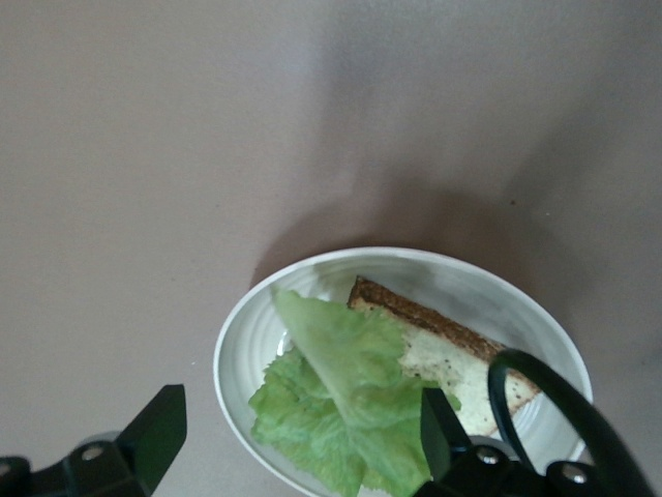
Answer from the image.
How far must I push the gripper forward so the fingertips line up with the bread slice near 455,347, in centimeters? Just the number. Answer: 3.7
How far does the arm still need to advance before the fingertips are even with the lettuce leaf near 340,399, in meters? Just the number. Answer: 0.006
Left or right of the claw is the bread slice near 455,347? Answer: right
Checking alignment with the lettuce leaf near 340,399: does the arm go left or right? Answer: right
